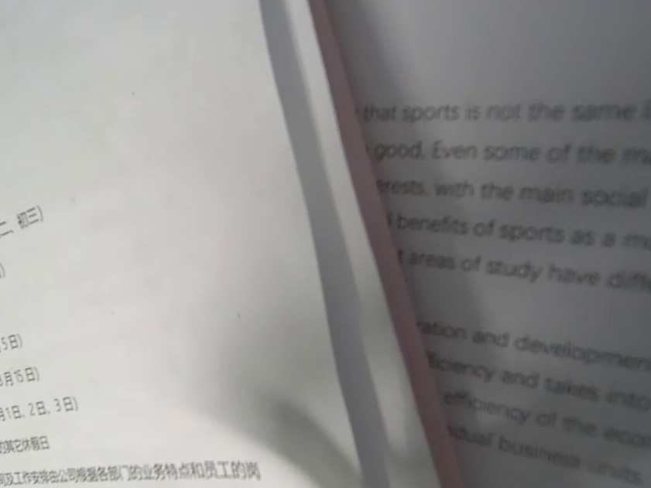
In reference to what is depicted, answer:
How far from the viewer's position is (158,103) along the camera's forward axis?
111 mm

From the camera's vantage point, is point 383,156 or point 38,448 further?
point 38,448

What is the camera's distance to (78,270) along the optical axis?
122 mm

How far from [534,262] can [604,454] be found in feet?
0.114

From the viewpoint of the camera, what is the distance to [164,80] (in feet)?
0.360

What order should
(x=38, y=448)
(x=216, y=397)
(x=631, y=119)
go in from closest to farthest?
(x=631, y=119), (x=216, y=397), (x=38, y=448)

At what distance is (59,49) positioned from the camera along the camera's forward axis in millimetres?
117

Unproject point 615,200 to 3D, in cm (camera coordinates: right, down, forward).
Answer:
(4.7, -0.6, 9.3)

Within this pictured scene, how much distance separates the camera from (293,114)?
104mm

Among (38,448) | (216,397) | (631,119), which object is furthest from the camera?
(38,448)

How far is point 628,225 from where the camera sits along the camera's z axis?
9.3cm

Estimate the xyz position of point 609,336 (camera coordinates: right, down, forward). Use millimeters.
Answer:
(48, 15, 95)

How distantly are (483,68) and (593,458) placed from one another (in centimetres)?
6.8

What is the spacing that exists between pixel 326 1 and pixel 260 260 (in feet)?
0.159

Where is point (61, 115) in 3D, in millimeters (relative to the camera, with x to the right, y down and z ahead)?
(-62, -28, 119)

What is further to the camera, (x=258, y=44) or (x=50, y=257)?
(x=50, y=257)

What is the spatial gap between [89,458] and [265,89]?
10.0 cm

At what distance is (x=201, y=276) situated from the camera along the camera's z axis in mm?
112

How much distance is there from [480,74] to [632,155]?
27 mm

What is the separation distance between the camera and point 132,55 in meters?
0.111

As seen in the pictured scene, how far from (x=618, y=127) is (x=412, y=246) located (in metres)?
0.037

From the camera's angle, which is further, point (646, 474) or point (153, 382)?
point (153, 382)

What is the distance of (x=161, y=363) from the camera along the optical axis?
0.117 m
